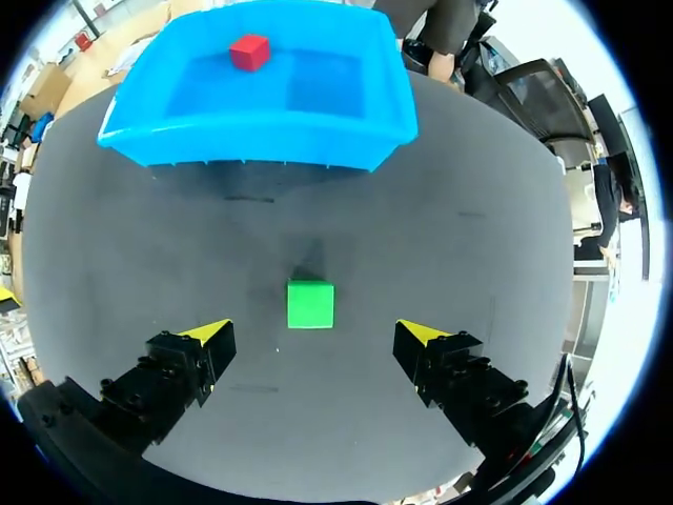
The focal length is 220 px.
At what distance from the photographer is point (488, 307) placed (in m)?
0.185

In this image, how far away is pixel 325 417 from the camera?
15.9cm

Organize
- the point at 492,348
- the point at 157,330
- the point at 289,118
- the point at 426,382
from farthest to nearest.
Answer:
the point at 492,348 > the point at 157,330 > the point at 289,118 > the point at 426,382

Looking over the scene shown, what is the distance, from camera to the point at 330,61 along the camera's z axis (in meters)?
0.175

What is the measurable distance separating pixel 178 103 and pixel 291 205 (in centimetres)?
16.9

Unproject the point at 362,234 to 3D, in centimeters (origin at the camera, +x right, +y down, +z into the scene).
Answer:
(3.0, -0.9, 17.1)

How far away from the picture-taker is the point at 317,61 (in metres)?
0.173

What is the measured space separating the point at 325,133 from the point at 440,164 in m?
0.131

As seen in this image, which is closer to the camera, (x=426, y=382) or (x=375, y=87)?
(x=426, y=382)

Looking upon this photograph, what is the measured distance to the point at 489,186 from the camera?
19.4 centimetres

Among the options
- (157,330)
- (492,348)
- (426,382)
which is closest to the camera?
(426,382)

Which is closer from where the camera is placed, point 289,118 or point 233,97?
point 289,118

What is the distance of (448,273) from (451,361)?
0.136 metres

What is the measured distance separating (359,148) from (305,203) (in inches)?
2.28

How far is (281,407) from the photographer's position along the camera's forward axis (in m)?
0.155

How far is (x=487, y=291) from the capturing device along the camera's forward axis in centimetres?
18.6

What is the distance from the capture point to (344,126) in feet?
0.339

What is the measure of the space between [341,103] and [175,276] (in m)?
0.207

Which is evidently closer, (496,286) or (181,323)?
(181,323)

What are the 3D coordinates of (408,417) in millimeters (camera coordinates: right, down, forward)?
(88, 179, 168)

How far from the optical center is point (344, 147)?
137 millimetres

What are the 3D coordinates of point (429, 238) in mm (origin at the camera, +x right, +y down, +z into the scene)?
(92, -7, 179)

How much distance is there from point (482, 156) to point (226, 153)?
0.264 metres
